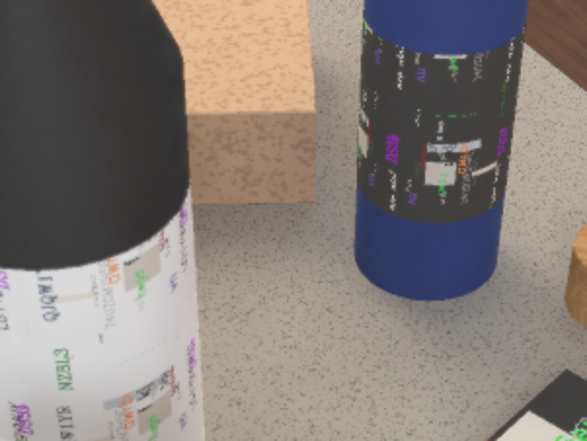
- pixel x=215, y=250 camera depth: 24 in
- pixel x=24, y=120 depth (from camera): 14 in
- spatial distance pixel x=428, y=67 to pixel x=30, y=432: 8 in
